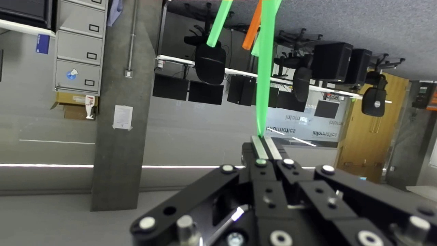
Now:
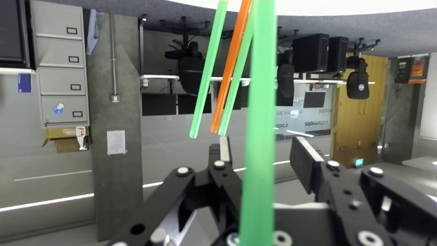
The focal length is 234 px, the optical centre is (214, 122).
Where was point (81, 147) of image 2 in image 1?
[88, 116]
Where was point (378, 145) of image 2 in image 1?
[383, 166]
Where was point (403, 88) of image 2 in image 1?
[419, 113]
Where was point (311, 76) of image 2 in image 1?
[327, 84]
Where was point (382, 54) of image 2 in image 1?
[404, 75]
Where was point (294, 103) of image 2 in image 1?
[306, 110]
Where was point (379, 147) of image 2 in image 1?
[385, 169]
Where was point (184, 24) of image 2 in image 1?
[208, 11]
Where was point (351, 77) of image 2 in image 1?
[368, 92]
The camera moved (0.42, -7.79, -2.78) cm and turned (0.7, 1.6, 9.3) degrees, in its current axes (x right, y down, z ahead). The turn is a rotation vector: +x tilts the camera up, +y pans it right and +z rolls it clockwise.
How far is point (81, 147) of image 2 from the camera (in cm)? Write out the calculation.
In image 1: (88, 116)
Lens distortion: small
With the camera's turn undone = (88, 116) rotated by (-0.7, -1.6, -9.3) degrees = (80, 140)
Shift in y = 140 - 147 = -7 px, too small to triangulate
Depth ≈ 275.7 cm
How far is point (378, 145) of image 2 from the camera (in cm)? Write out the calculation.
In image 1: (383, 166)
Lens distortion: small
With the camera's turn undone = (383, 166) rotated by (-0.7, -1.6, -9.3) degrees = (379, 141)
Shift in y = 141 - 145 = -4 px, too small to triangulate
Depth ≈ 568.3 cm
